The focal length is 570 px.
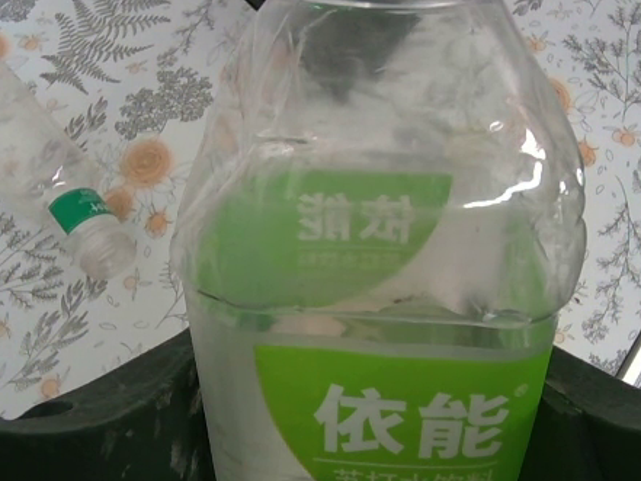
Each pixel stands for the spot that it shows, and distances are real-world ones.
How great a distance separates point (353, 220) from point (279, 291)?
0.048 feet

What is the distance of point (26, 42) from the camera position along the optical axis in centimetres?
51.4

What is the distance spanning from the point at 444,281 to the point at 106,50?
50.1cm

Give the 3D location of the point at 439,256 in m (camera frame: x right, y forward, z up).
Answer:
(0.017, 0.080, -0.002)

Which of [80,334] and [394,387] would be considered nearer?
[394,387]

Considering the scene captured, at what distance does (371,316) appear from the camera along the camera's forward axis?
0.262ft

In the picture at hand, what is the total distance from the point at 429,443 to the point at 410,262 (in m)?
0.03

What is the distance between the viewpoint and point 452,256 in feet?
0.26

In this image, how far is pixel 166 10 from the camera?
512mm

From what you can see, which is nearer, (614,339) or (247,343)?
(247,343)

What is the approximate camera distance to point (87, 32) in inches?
20.14

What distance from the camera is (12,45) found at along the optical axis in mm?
515

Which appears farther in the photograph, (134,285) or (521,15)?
(521,15)

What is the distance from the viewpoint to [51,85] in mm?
497

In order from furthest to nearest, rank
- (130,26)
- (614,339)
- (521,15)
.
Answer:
(130,26) → (521,15) → (614,339)

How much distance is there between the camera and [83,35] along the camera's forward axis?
1.676ft

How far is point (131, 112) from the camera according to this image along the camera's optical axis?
0.48m

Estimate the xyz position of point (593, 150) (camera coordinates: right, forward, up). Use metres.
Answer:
(0.215, 0.432, 0.071)

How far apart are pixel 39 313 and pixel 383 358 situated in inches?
16.34

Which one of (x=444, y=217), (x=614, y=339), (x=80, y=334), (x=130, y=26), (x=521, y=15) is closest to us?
(x=444, y=217)

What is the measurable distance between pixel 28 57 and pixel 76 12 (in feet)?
0.19

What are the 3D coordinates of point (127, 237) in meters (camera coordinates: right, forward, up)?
(-0.137, 0.416, 0.002)

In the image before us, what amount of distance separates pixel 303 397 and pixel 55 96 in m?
0.49
